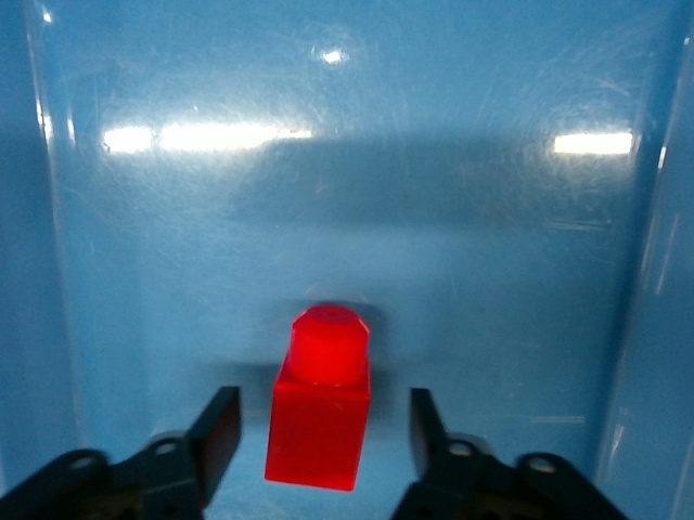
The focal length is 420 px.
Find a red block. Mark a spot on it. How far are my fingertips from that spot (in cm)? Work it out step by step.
Where the fingertips would meet: pixel (324, 423), depth: about 16.4 cm
Red block: pixel (320, 410), depth: about 13.3 cm
Forward = object depth - fingertip depth = 13.3 - 16.4 = -3.1 cm
Right of the fingertips: about 0.1 cm
Down from the fingertips: about -1.6 cm
Straight-line distance = sqrt(forward^2 + right^2 + down^2) = sqrt((-3.1)^2 + 0.1^2 + (-1.6)^2) = 3.5 cm
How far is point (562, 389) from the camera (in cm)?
16.4
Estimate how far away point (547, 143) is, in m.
0.143
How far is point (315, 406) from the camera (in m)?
0.133
